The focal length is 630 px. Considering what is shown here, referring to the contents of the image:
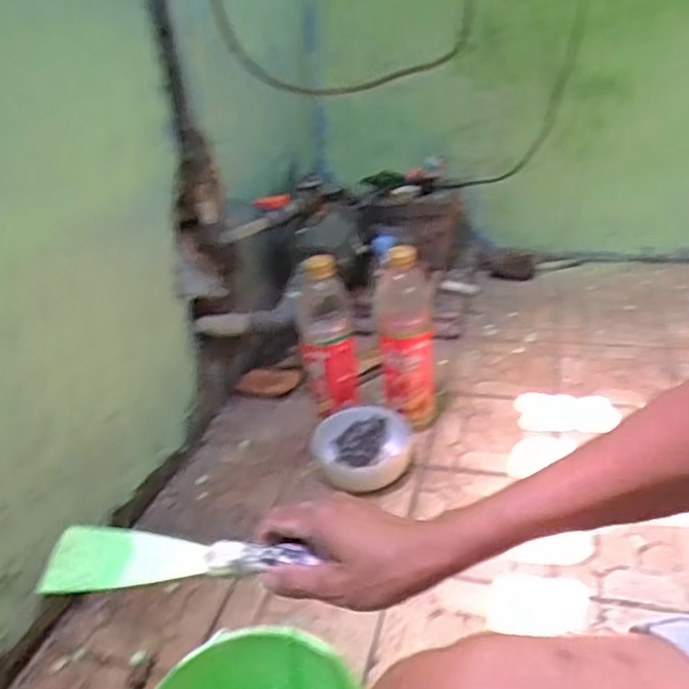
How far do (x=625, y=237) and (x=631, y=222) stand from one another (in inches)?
1.74

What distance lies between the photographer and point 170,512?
955mm

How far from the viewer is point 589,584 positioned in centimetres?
76.8

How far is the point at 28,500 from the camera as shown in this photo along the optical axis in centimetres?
75.2

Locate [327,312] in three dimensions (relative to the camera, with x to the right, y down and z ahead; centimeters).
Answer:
(-2.6, -5.0, 97.7)

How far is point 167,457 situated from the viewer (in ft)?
3.459

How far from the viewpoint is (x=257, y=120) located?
1.342 meters

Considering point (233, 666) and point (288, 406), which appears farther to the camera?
point (288, 406)

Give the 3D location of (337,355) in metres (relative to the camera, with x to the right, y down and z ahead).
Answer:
(-0.010, 0.017, 0.990)

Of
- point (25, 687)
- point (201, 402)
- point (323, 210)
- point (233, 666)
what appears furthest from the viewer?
point (323, 210)

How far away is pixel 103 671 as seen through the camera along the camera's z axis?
2.455 ft

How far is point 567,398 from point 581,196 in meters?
0.542

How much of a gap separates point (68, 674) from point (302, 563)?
51.9 centimetres

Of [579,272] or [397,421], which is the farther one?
[579,272]

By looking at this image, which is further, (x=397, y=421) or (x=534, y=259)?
(x=534, y=259)

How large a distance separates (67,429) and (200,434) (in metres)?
0.313

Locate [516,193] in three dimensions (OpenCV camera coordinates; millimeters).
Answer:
(390, -341, 1436)

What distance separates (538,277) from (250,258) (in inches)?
27.98

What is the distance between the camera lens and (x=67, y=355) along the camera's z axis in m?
0.817

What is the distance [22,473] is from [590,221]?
1273 millimetres

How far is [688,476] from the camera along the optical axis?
0.357 meters

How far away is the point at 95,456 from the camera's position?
88.1cm

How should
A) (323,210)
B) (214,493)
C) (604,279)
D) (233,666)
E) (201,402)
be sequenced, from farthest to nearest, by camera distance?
(604,279), (323,210), (201,402), (214,493), (233,666)
